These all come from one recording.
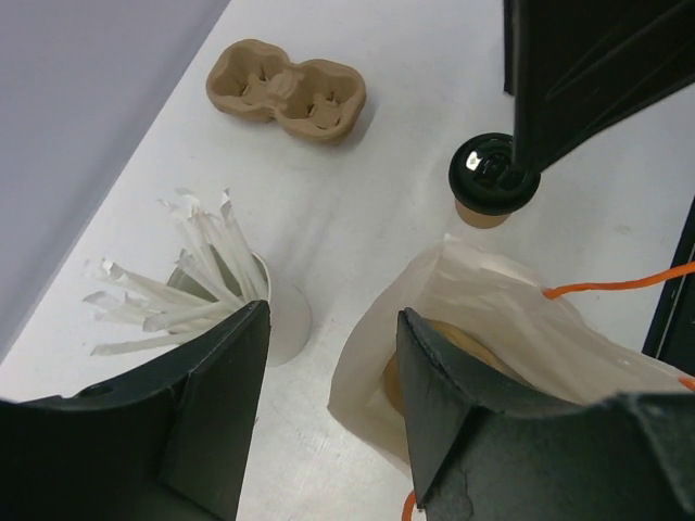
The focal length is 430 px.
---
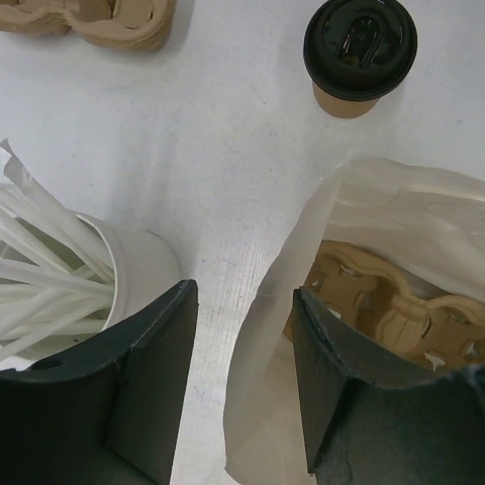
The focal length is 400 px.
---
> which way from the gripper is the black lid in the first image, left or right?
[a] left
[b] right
[b] right
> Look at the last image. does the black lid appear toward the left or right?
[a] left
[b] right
[b] right
